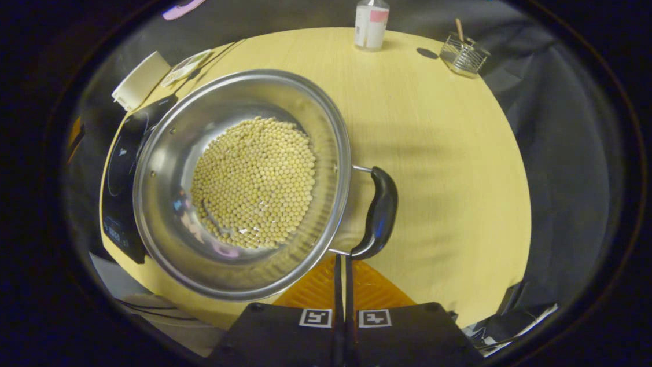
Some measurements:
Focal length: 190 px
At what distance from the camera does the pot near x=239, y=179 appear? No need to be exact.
21 centimeters
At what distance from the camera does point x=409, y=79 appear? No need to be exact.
26 centimeters
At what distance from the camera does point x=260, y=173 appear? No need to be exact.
21 centimeters
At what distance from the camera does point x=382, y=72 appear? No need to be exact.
27 centimeters
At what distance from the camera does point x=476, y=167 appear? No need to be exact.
20 centimeters
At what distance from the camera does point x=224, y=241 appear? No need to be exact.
19 centimeters
